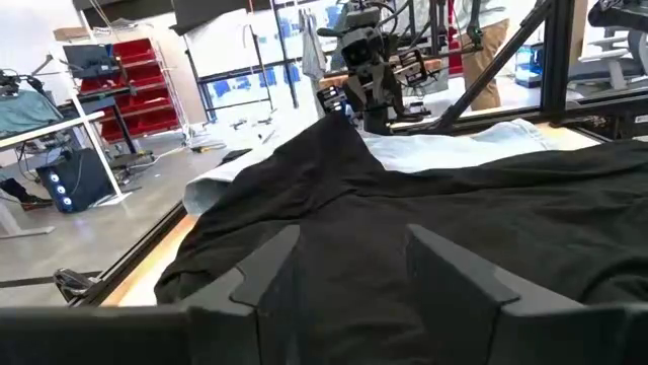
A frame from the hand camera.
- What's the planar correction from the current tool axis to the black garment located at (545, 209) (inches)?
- 9.7 in to the right, 4.0 in down
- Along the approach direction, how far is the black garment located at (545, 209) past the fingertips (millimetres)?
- 256 mm
